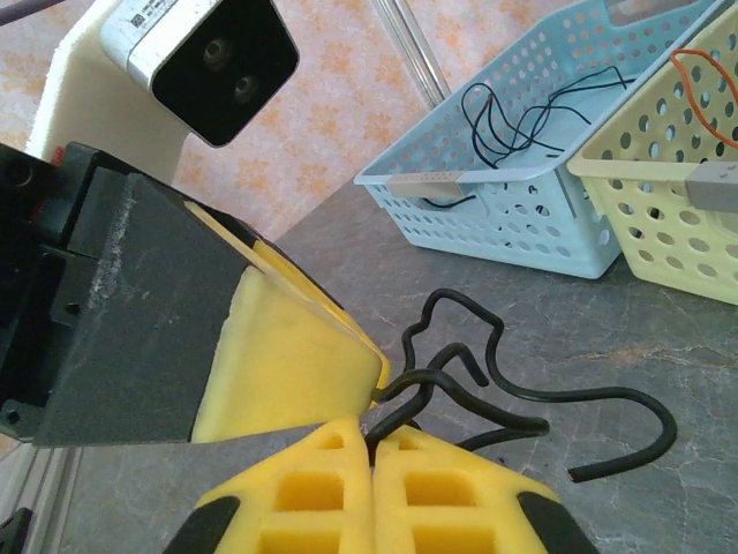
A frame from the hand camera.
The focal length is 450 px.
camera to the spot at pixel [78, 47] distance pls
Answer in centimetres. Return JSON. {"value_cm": 11.5}
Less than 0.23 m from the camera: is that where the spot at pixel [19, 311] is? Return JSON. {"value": true}
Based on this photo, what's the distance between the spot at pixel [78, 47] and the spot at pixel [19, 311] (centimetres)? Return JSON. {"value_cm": 6.9}
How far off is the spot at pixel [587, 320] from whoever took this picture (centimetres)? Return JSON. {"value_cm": 24.2}
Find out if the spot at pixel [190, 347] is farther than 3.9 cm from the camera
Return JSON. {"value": true}
